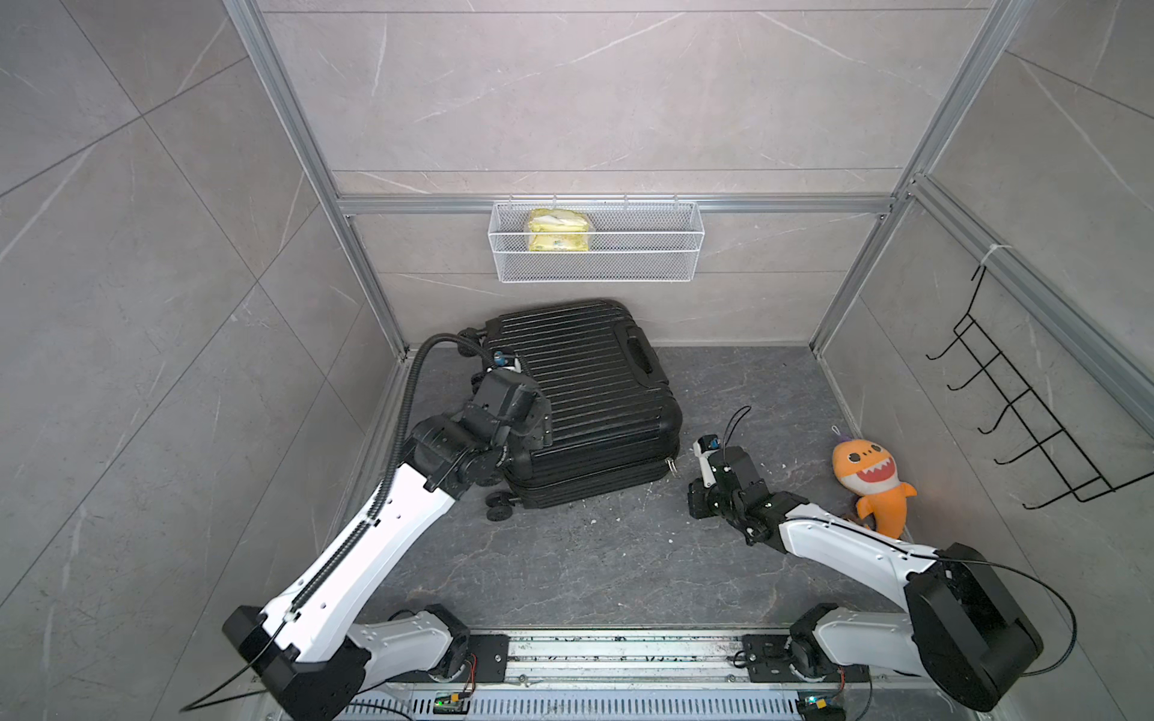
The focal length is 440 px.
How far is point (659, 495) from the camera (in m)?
0.951
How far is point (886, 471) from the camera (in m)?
0.899
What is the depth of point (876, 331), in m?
1.046
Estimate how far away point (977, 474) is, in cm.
78.4
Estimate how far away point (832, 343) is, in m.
1.238
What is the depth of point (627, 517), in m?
0.915
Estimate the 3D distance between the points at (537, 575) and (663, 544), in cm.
25.6
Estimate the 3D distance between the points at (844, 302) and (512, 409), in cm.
99.1
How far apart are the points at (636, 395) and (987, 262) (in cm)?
61.7
